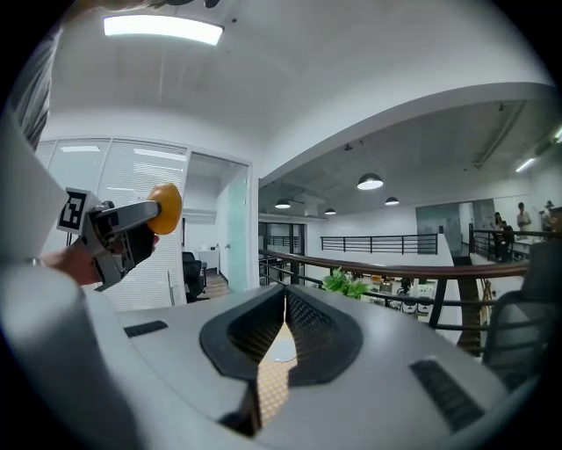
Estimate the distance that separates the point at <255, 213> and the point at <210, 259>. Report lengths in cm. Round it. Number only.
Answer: 248
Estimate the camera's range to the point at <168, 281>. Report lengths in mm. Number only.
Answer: 1142
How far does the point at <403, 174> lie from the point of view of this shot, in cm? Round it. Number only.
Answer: 388
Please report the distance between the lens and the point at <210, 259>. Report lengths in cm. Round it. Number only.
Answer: 337
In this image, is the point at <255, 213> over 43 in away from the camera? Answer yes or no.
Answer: Yes.
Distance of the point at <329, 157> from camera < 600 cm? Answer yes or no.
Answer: Yes.
